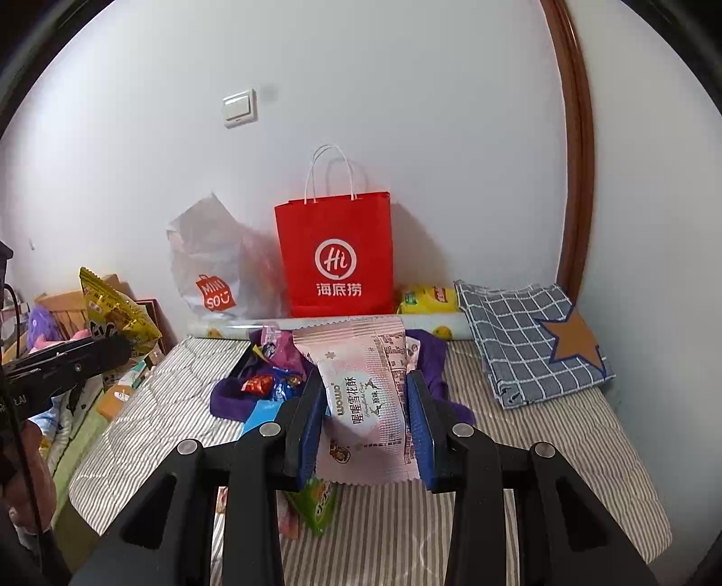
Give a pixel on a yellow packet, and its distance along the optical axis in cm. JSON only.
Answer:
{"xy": [429, 299], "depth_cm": 60.3}

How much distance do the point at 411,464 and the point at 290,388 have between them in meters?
0.338

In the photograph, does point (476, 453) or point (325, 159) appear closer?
point (476, 453)

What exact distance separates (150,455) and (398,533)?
0.373m

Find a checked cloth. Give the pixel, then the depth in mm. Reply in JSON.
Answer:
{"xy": [532, 334], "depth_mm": 471}

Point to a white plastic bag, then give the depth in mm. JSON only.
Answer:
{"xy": [211, 266], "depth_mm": 512}

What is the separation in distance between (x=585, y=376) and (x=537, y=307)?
0.204 meters

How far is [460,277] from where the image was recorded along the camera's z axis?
657 millimetres

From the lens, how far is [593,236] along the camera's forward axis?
1.594ft

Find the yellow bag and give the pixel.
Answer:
[115,313]

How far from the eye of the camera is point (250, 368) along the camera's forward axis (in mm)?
465

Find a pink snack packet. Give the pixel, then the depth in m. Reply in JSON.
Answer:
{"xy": [366, 391], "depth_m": 0.106}

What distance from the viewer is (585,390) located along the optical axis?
0.361m

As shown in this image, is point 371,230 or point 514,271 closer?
point 371,230

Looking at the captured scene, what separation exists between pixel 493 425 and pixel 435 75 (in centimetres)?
67.3

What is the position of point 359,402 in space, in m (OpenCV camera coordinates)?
(-0.003, 0.037, 0.105)

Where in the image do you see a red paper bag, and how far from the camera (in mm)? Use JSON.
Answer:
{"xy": [335, 257], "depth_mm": 540}

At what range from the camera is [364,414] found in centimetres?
10.4

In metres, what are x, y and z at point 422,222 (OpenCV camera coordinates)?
(0.126, -0.193, 0.600)

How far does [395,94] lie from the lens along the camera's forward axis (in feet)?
1.515

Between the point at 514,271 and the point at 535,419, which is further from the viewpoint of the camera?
the point at 514,271

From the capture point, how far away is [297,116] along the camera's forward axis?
1.626ft

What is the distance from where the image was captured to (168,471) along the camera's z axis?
0.168ft
